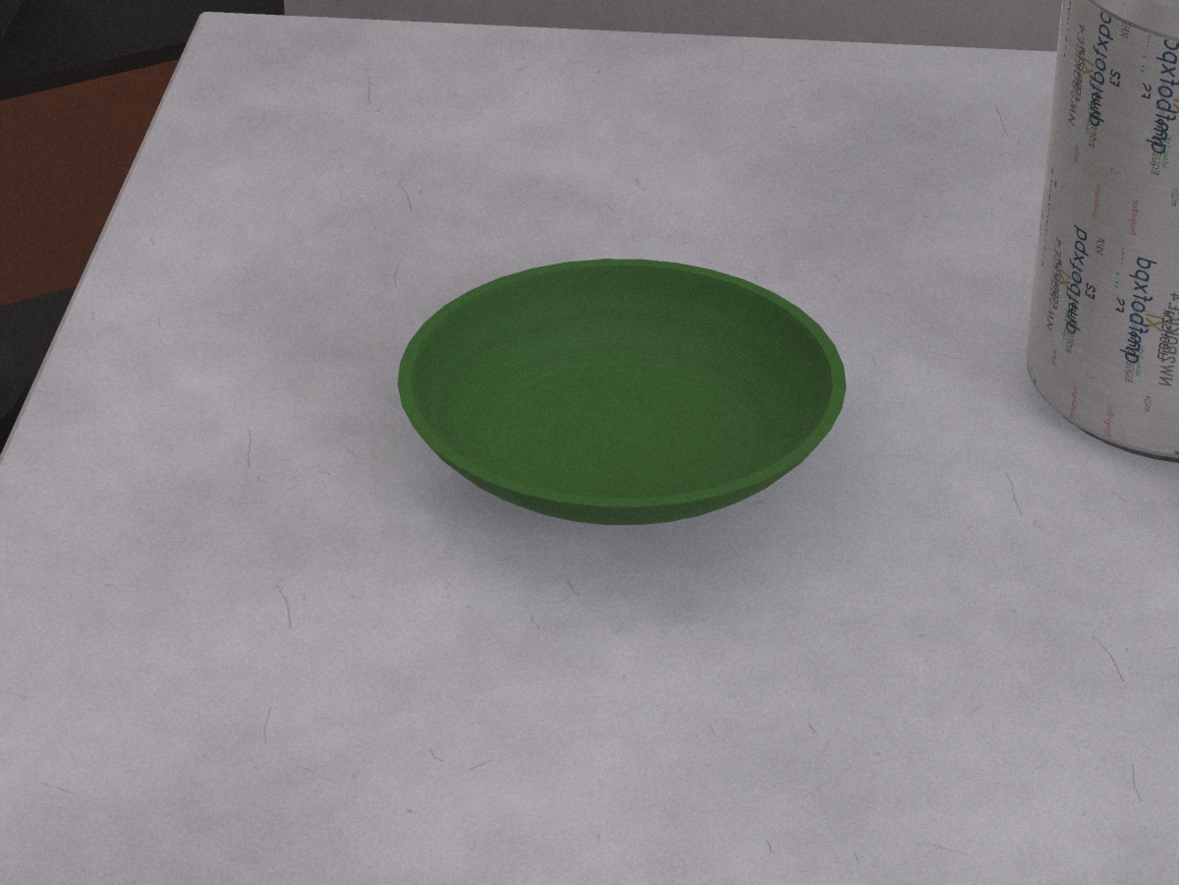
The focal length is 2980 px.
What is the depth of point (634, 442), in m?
0.669
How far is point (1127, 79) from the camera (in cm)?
62.2
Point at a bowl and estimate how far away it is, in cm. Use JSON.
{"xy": [621, 388], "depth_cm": 68.7}
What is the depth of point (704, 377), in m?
0.689
